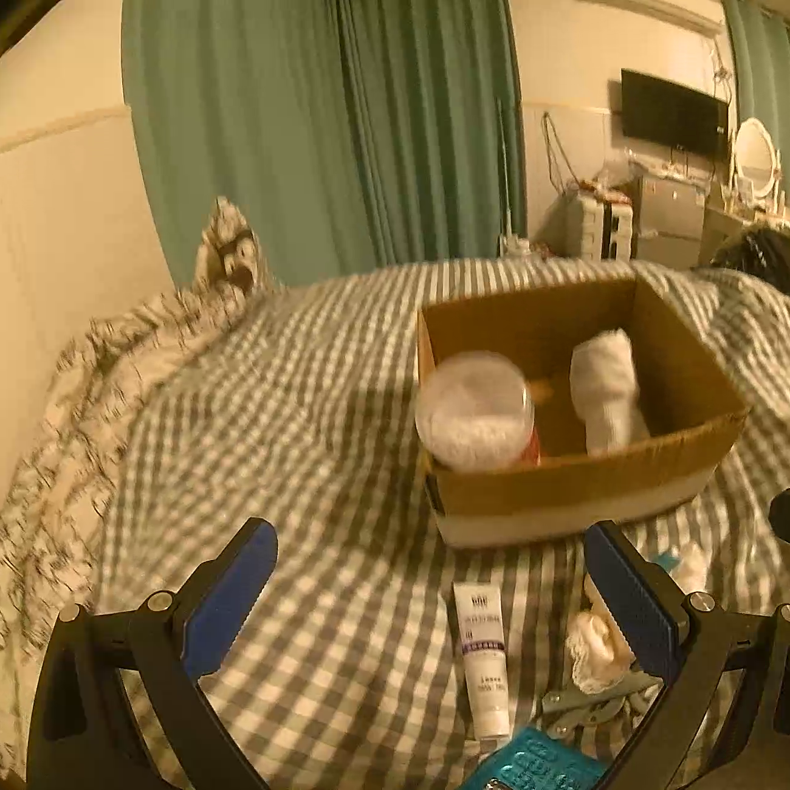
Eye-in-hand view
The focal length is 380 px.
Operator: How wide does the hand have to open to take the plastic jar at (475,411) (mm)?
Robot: Looks like 66 millimeters.
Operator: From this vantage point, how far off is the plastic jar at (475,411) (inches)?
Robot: Roughly 7.8 inches from the viewpoint.
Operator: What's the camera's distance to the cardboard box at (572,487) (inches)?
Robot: The depth is 8.0 inches.
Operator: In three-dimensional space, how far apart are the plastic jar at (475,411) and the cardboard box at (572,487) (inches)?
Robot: ~2.8 inches
